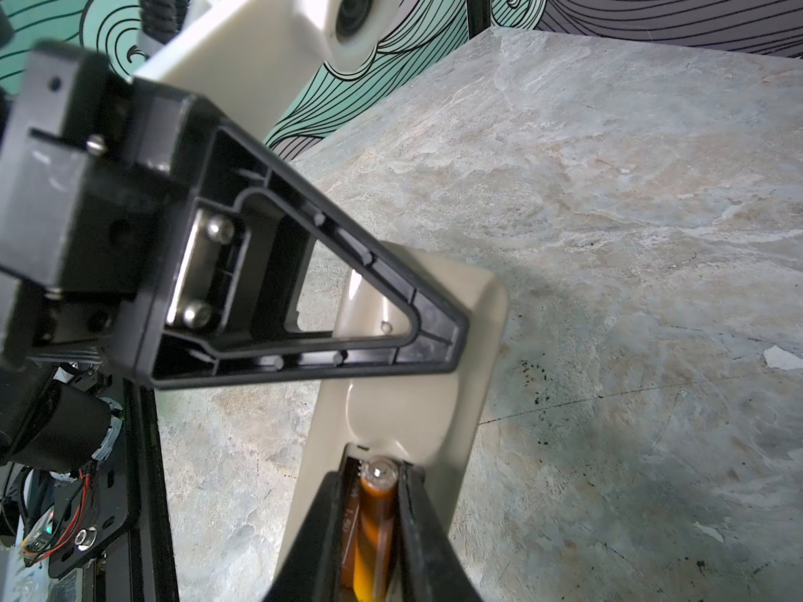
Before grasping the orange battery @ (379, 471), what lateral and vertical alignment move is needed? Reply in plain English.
Move 0.4 cm right and 1.3 cm up.

